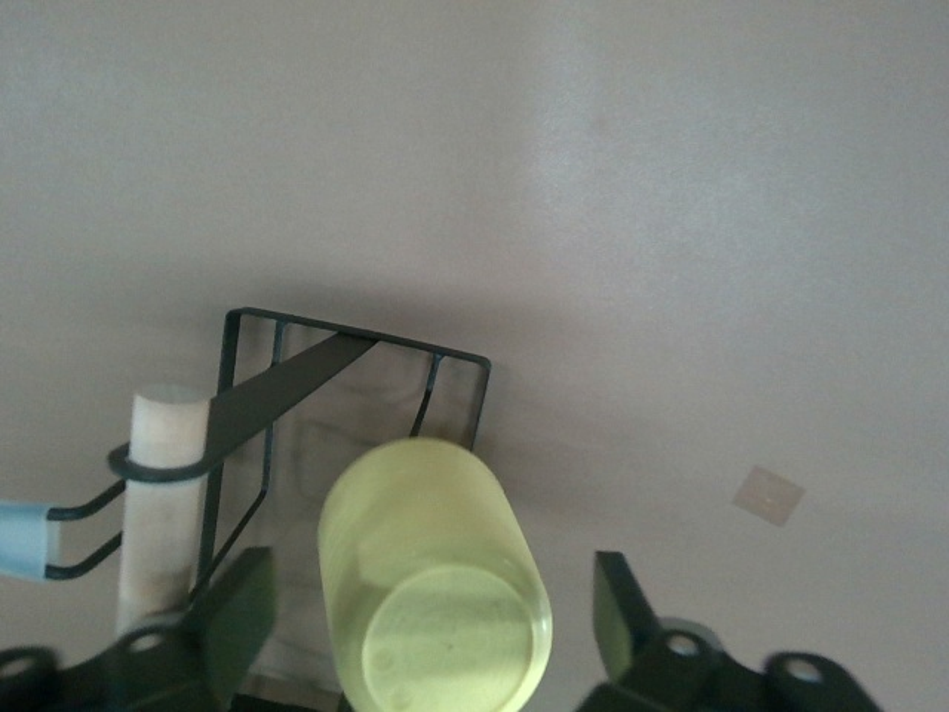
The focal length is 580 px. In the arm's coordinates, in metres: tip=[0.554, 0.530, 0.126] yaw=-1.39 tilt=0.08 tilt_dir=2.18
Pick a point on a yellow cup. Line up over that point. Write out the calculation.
Yellow cup: pixel (438, 571)
Where the gripper would land: (440, 567)
Gap right in the image ~ 0.001 m
Gap up in the image ~ 0.007 m
Image right, in the arm's axes = (cos(yaw), sin(yaw)) = (cos(-1.39), sin(-1.39)) = (0.180, -0.984)
Image up, in the arm's axes = (-sin(yaw), cos(yaw)) = (0.984, 0.180)
Move = gap right * image right + gap up * image up = 0.001 * (0.180, -0.984) + 0.007 * (0.984, 0.180) = (0.007, 0.000) m
Target = tip + move = (0.554, 0.530) + (0.007, 0.000) = (0.561, 0.530) m
Length of the move = sqrt(0.007**2 + 0.000**2) = 0.007 m
Lined up before moving (within 0.02 m)? 0.007 < 0.02, so yes
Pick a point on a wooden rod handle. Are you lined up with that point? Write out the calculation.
Wooden rod handle: pixel (165, 488)
Where the gripper would land: (440, 567)
Gap right in the image ~ -0.046 m
Gap up in the image ~ 0.043 m
Image right, in the arm's axes = (cos(yaw), sin(yaw)) = (cos(-1.39), sin(-1.39)) = (0.180, -0.984)
Image up, in the arm's axes = (-sin(yaw), cos(yaw)) = (0.984, 0.180)
Move = gap right * image right + gap up * image up = -0.046 * (0.180, -0.984) + 0.043 * (0.984, 0.180) = (0.034, 0.053) m
Target = tip + move = (0.554, 0.530) + (0.034, 0.053) = (0.588, 0.583) m
Length of the move = sqrt(0.034**2 + 0.053**2) = 0.063 m
Lined up (within 0.02 m)? 0.063 >= 0.02, so no
